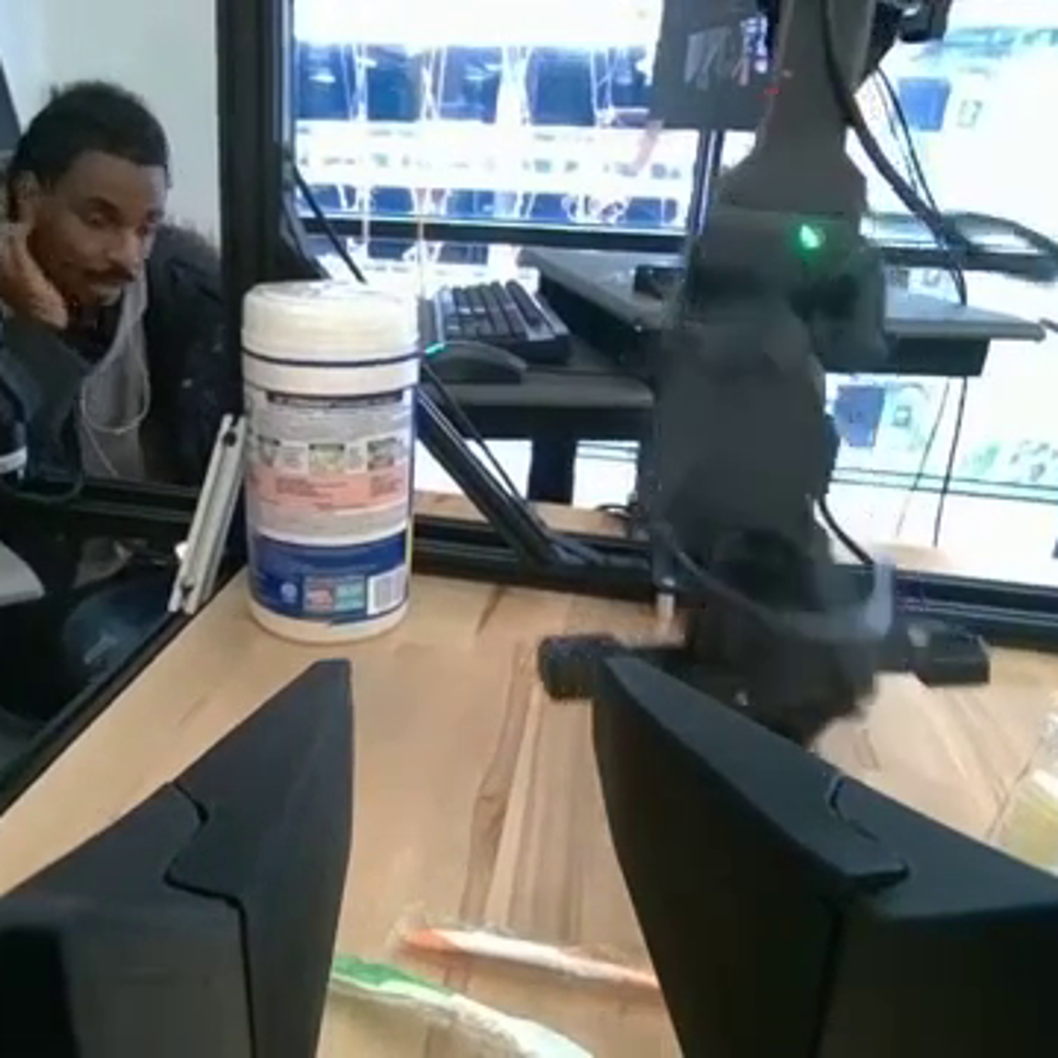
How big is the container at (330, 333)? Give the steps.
Actual size ≈ 21.7 cm
Edges: (330, 283), (330, 642)
Size in the image = 642 - 283 = 359 px
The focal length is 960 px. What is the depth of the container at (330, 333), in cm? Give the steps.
Depth = focal length · actual size / size in the image = 960 · 21.7 / 359 = 58.0 cm
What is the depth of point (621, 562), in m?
0.68
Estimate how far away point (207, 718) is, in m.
0.52
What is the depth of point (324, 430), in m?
0.55
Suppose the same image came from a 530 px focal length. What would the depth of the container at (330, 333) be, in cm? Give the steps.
Depth = focal length · actual size / size in the image = 530 · 21.7 / 359 = 32.0 cm
